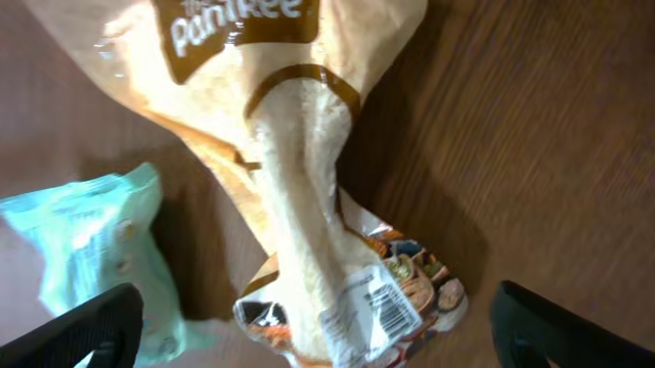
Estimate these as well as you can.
Relative to the camera, the point at column 92, row 275 sits at a depth of 15 cm.
Relative to the camera, the point at column 105, row 297 sits at a depth of 8 cm.
Relative to the camera, the point at column 467, row 100 sits at a depth of 15 cm.
Relative to the camera, the point at column 351, row 318 sits at a depth of 15 cm.
Relative to the camera, the point at column 399, row 331 sits at a depth of 15 cm.
Relative to the camera, the point at column 207, row 268 sits at a depth of 20 cm.
